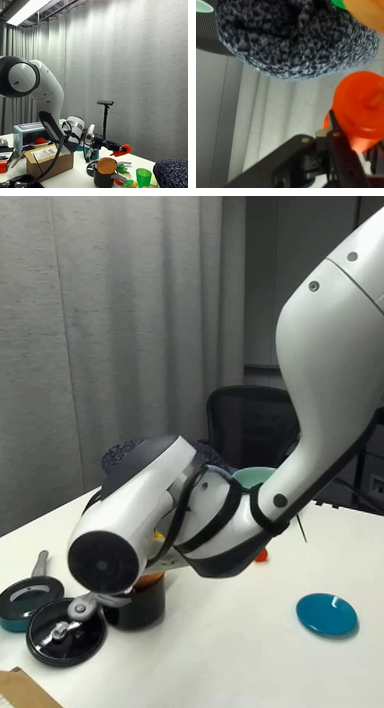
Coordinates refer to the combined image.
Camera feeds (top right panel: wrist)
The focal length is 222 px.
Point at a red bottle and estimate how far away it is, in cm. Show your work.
Position in the image: (365, 102)
Opposite edges: (349, 74), (383, 138)
Size in pixels = √((383 - 349)² + (138 - 74)²) = 72 px
Actual size ≈ 3.8 cm
Depth = focal length × actual size / size in pixels = 222 × 3.8 / 72 = 11.7 cm
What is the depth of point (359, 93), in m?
0.120
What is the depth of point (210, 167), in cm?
210.8
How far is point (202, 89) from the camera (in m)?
1.881
